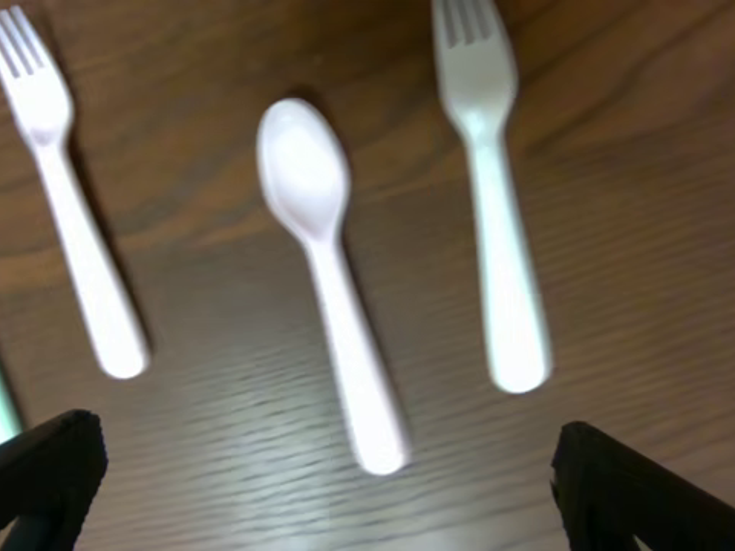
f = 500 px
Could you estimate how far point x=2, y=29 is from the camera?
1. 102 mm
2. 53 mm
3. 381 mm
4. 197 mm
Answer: 4
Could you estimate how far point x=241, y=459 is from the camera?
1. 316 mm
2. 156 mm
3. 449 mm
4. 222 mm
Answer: 4
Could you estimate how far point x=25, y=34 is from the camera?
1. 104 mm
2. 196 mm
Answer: 2
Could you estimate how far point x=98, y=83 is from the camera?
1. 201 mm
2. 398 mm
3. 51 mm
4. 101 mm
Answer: 1
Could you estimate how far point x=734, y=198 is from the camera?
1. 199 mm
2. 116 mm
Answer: 1
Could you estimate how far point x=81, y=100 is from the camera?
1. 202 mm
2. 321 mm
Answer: 1
